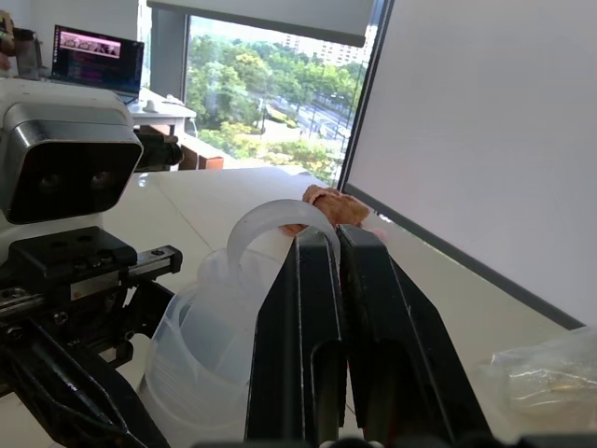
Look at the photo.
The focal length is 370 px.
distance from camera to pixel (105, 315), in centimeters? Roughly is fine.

15

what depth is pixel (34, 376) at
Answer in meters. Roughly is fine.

0.10

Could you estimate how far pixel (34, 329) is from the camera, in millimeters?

119

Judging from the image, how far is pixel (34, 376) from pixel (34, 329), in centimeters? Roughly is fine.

2

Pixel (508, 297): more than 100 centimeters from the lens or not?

No

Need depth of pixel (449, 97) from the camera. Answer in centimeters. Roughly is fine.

70

